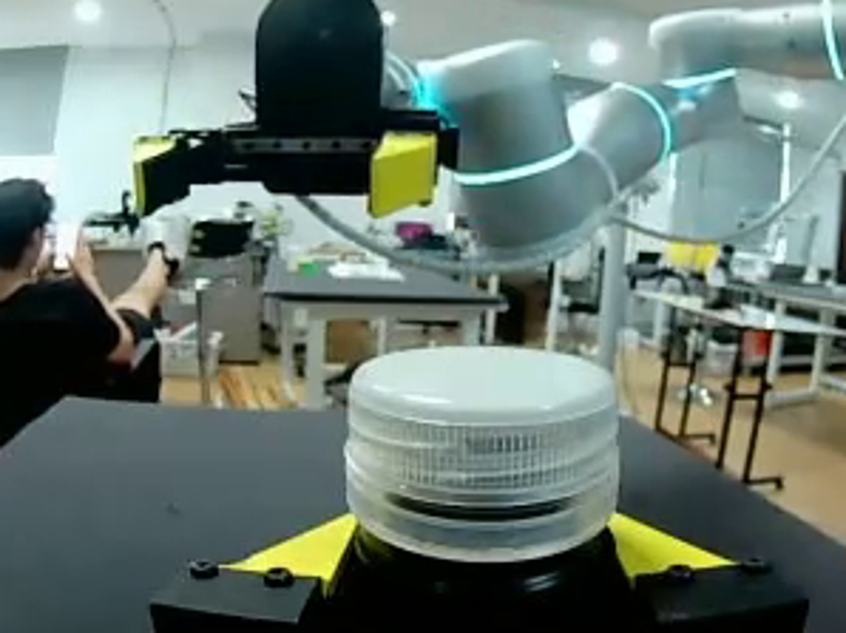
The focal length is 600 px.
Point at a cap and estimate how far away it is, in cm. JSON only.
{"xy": [478, 447], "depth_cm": 8.2}
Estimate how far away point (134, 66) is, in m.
4.655
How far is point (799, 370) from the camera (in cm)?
443.3
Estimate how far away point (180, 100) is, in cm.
483.4
